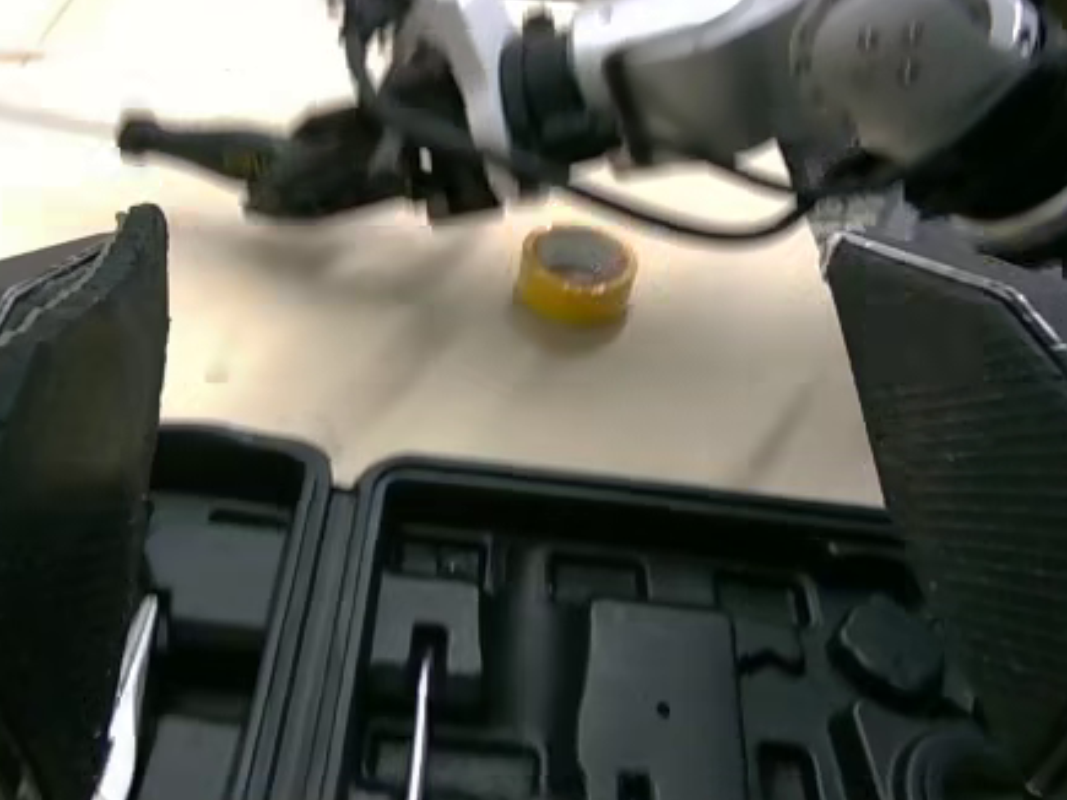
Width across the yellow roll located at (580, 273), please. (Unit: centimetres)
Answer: ~4.7 centimetres.
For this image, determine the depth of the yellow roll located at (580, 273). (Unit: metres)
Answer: ~0.383 metres.
